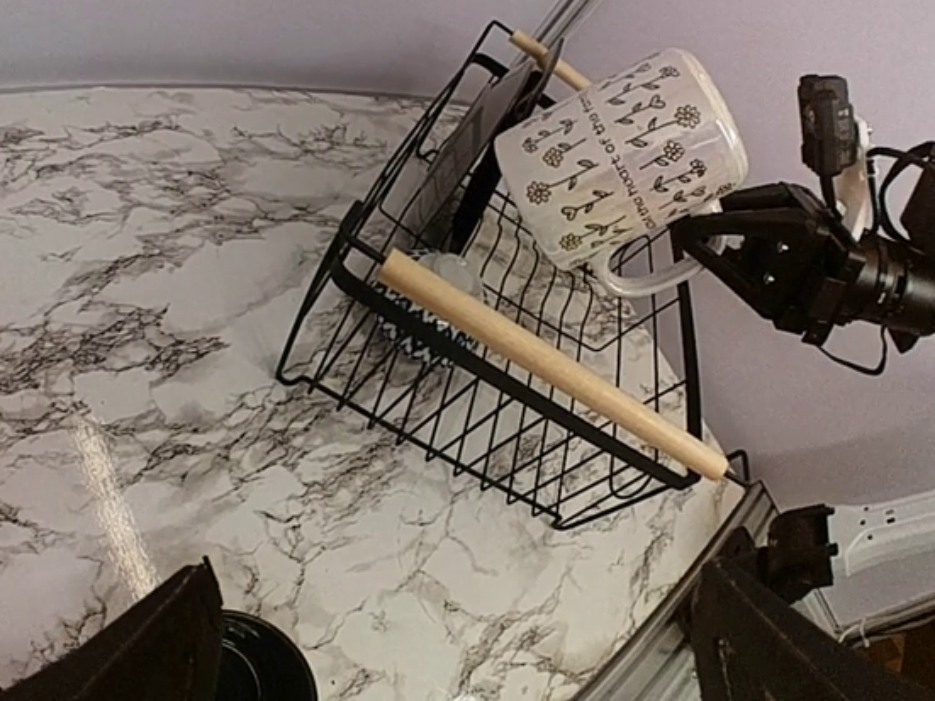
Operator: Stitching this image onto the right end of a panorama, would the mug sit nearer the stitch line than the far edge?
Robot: no
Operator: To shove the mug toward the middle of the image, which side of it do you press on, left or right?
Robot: right
